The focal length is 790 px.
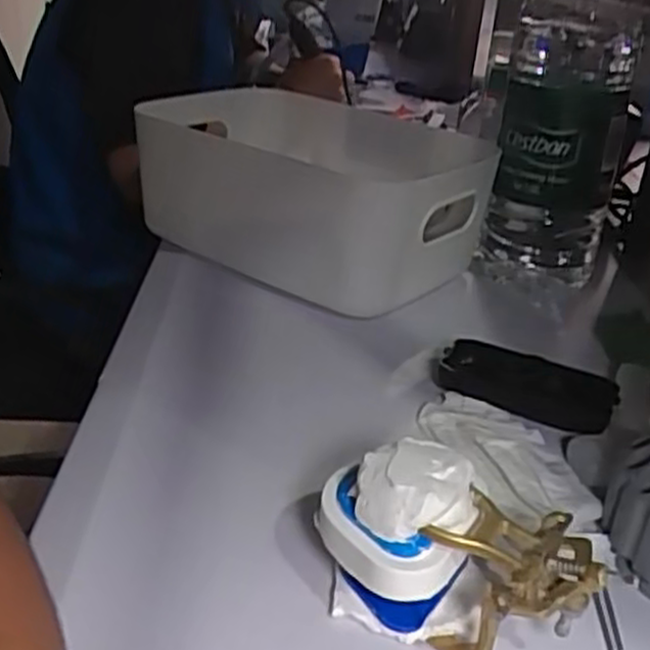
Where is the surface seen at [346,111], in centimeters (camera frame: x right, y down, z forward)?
(2.1, -20.7, 76.6)

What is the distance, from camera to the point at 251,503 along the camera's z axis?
433mm

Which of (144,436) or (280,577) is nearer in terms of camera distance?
(280,577)

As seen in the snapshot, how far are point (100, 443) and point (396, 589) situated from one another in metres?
0.225

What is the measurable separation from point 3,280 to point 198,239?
497 millimetres

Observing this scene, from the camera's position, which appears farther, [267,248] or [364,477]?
[267,248]

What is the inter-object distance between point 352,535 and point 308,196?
33.5 cm

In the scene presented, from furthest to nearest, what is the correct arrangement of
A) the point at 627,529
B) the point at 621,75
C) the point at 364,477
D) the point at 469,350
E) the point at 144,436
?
the point at 621,75
the point at 469,350
the point at 144,436
the point at 627,529
the point at 364,477

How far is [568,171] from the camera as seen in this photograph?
64.8 cm

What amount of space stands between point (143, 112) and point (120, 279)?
368 millimetres

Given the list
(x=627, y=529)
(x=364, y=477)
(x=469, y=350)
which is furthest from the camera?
(x=469, y=350)

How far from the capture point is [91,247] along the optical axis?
3.317 feet

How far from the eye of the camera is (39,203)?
3.384 feet

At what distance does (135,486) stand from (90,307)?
2.097 feet

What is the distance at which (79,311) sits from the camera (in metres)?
1.052

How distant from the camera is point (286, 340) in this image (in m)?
0.578

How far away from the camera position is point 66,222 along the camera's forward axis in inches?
39.99

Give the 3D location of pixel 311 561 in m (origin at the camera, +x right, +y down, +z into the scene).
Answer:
(-0.007, 0.115, 0.389)

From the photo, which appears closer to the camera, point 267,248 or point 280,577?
point 280,577

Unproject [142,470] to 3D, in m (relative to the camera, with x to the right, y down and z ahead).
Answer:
(-0.105, 0.084, 0.457)

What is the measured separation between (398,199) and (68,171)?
0.572 metres

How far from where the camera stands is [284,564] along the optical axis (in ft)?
1.272

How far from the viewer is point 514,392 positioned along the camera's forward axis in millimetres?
518
